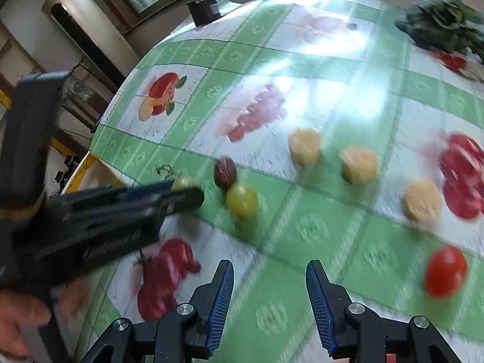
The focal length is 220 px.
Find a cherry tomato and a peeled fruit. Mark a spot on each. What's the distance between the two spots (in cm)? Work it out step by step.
Cherry tomato: pixel (445, 273), depth ~ 9.4 cm
Peeled fruit: pixel (241, 197), depth ~ 16.4 cm
Offset across the image ~ 13.1 cm
Depth offset = 16.4 - 9.4 = 7.0 cm
Straight-line distance = sqrt(offset across the image**2 + depth offset**2) = sqrt(13.1**2 + 7.0**2) = 14.9 cm
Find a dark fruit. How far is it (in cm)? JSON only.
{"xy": [225, 168], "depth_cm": 18.4}
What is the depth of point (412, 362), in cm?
4.8
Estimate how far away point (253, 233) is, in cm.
17.0
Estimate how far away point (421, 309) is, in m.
0.109
